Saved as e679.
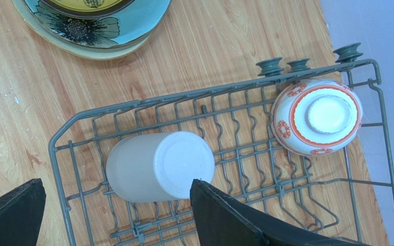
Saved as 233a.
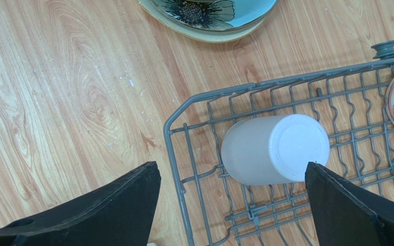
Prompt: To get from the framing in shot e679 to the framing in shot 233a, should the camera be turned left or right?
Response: left

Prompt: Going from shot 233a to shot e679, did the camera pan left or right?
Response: right

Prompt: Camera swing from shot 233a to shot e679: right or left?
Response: right

